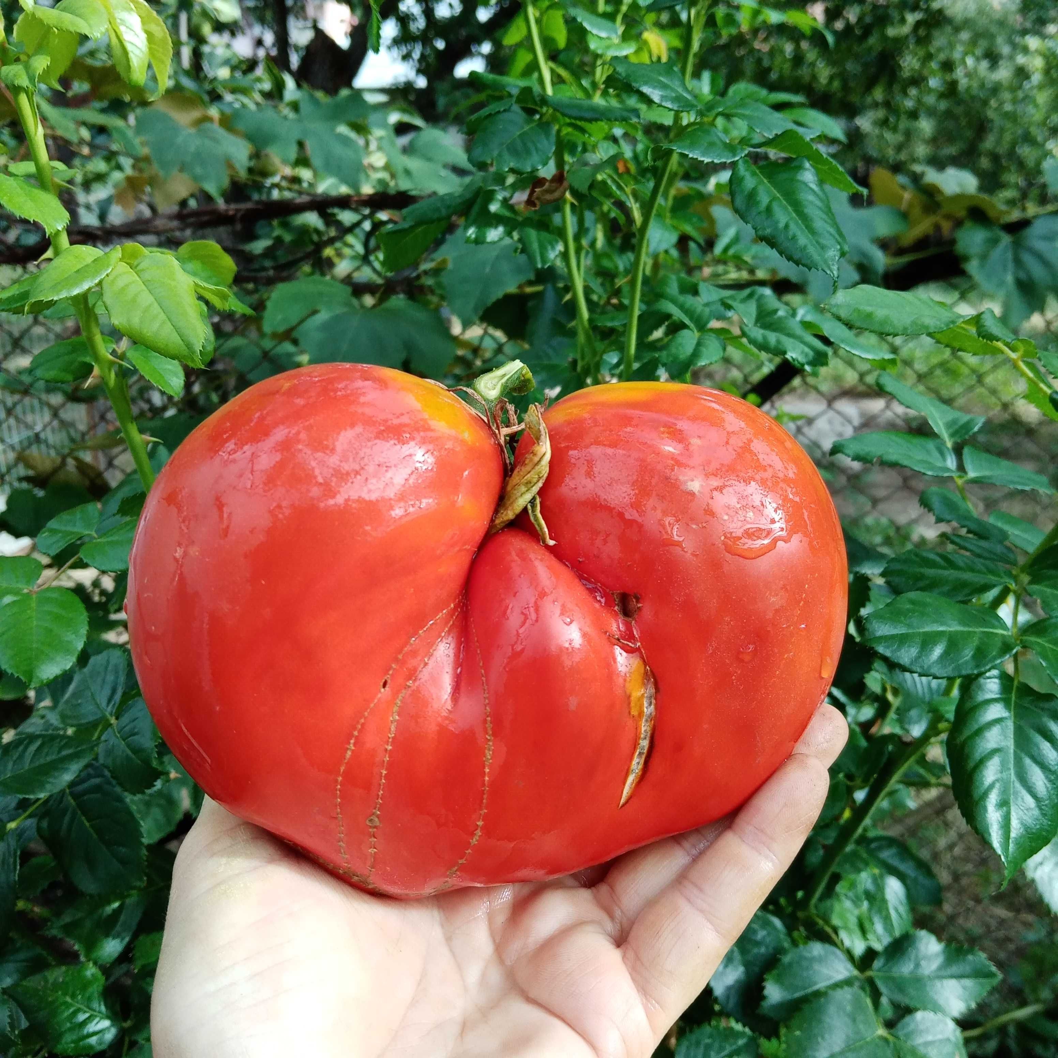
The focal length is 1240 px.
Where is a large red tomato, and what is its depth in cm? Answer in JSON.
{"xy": [472, 629], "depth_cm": 23.4}
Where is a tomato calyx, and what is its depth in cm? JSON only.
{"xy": [507, 427], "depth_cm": 25.1}
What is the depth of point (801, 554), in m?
0.238
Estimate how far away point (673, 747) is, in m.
0.240
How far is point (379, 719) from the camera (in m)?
0.226
